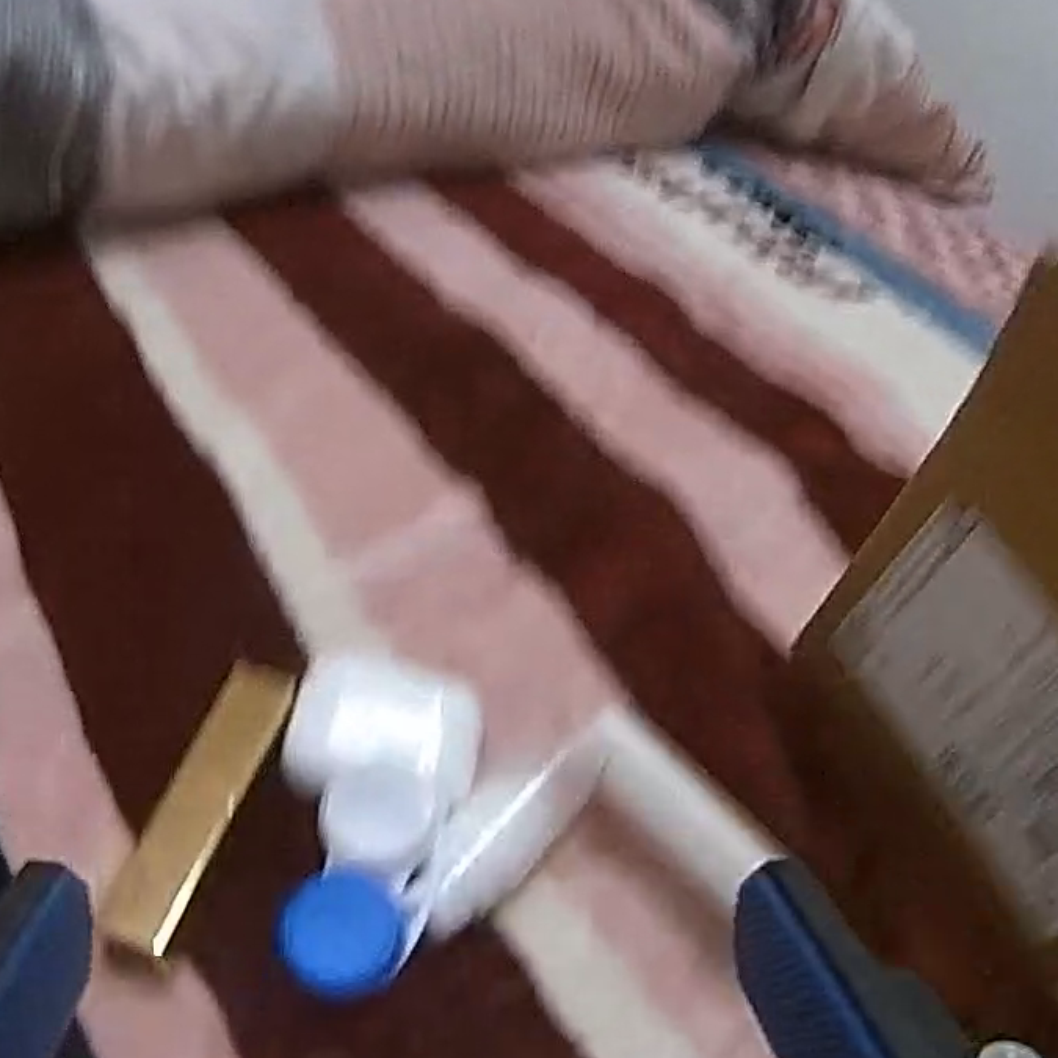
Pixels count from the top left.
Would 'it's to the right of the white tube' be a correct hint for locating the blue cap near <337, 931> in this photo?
no
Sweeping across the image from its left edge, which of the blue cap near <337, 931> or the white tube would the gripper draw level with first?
the blue cap
